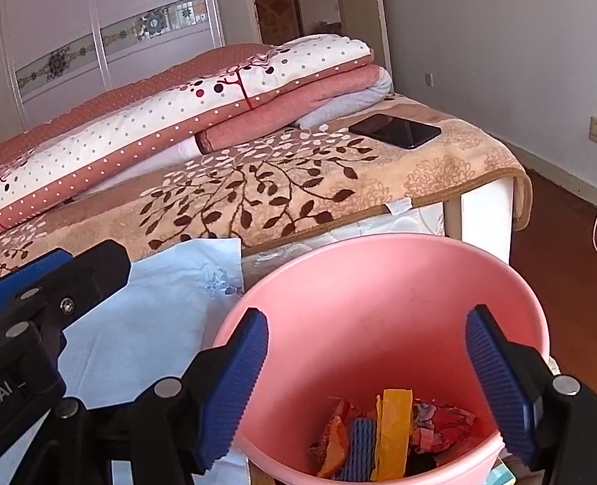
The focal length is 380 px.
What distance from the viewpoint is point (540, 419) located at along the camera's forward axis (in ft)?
0.207

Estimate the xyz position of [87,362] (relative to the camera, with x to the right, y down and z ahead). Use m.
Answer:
(-0.216, 0.120, 0.322)

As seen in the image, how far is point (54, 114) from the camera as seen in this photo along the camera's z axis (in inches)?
91.89

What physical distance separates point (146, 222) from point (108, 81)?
2404 mm

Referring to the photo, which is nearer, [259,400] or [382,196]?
[259,400]

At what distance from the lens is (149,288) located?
1.276 ft

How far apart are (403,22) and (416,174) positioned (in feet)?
6.952

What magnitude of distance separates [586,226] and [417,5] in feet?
5.375

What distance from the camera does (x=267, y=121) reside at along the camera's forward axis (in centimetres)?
67.1

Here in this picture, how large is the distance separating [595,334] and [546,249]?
1.163ft

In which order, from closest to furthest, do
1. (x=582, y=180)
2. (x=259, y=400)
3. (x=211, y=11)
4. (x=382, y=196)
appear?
(x=259, y=400) → (x=382, y=196) → (x=582, y=180) → (x=211, y=11)

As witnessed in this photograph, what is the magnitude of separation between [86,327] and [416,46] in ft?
7.598

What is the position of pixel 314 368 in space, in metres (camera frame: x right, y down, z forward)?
(0.012, 0.123, 0.354)

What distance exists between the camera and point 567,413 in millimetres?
59

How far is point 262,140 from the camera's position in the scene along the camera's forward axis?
0.684 metres

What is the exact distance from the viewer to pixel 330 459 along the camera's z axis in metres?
0.315

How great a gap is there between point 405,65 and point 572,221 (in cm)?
170.5

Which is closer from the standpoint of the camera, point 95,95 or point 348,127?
point 348,127

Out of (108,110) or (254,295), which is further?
(108,110)

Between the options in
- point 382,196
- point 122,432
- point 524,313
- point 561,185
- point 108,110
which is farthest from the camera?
point 108,110

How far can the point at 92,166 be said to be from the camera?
628 millimetres

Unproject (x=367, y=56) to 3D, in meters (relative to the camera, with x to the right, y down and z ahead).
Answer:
(0.116, -0.342, 0.627)

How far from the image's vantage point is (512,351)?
0.272ft
